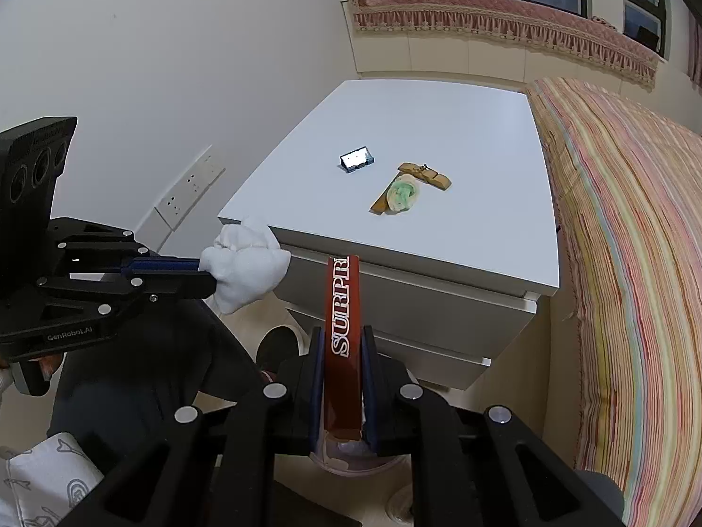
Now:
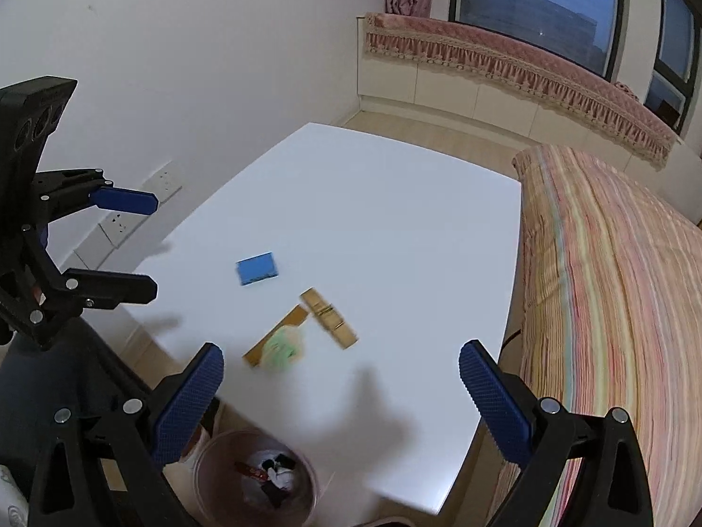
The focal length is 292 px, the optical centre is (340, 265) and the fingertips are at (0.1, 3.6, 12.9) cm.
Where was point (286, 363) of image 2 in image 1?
[408, 201]
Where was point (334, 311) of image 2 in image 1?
[428, 169]
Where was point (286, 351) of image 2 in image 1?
[406, 191]
